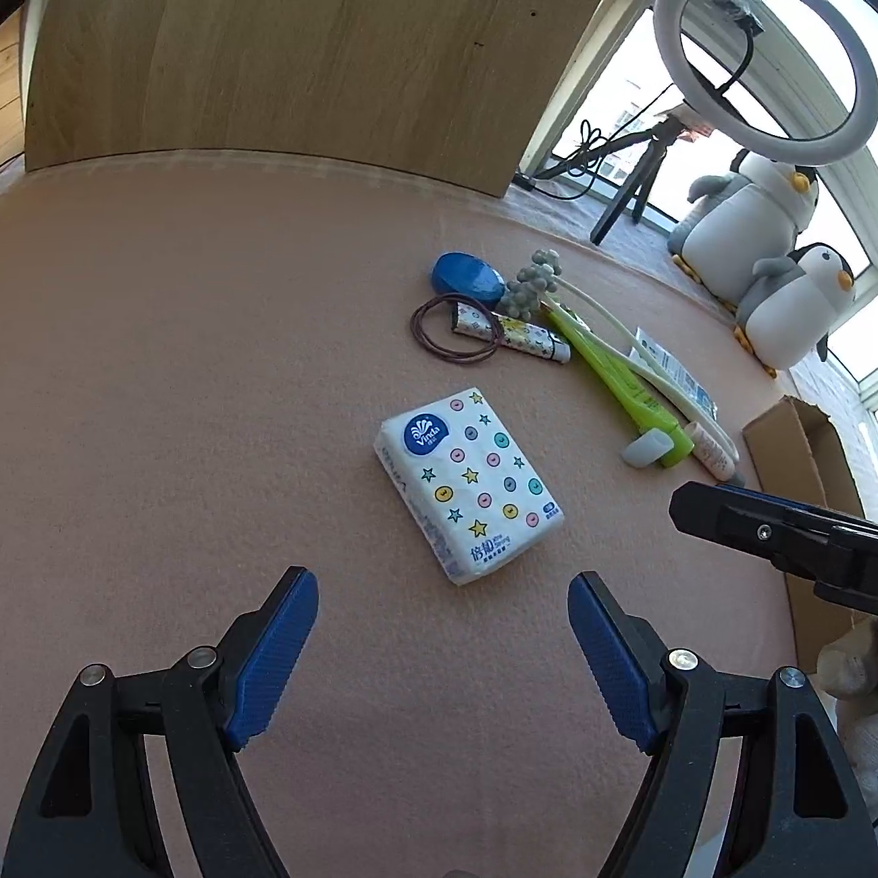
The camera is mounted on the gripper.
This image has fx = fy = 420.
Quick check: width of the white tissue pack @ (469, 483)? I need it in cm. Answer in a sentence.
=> The white tissue pack @ (469, 483) is roughly 5.7 cm across.
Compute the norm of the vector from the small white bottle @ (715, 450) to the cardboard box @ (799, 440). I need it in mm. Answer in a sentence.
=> A string stretched from the small white bottle @ (715, 450) to the cardboard box @ (799, 440) would measure 107 mm.
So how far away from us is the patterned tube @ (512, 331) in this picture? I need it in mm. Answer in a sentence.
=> Measured from the camera, the patterned tube @ (512, 331) is 249 mm away.
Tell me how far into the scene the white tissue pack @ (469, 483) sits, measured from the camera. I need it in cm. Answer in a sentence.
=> Measured from the camera, the white tissue pack @ (469, 483) is 16.7 cm away.
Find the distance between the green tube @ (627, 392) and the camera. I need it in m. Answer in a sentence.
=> Seen from the camera, the green tube @ (627, 392) lies at a depth of 0.256 m.
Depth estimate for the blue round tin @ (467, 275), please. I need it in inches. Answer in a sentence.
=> The depth of the blue round tin @ (467, 275) is 10.1 in.
